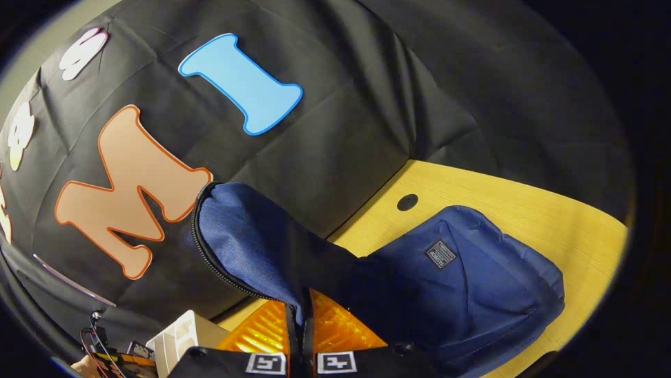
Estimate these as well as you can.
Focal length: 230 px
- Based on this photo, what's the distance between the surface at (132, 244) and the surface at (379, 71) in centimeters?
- The estimated distance from the surface at (379, 71) to the surface at (132, 244) is 76.4 cm.
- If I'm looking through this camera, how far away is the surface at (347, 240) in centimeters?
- The scene depth at the surface at (347, 240) is 53.4 cm.
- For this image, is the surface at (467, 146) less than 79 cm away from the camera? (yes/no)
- Yes
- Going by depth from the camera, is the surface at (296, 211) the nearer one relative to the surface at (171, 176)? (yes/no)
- No
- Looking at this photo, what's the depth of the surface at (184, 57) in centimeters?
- Looking through the camera, the surface at (184, 57) is about 32.6 cm away.
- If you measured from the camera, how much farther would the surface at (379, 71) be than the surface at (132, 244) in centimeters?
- The surface at (379, 71) sits deeper in the scene than the surface at (132, 244), by 19.3 cm.
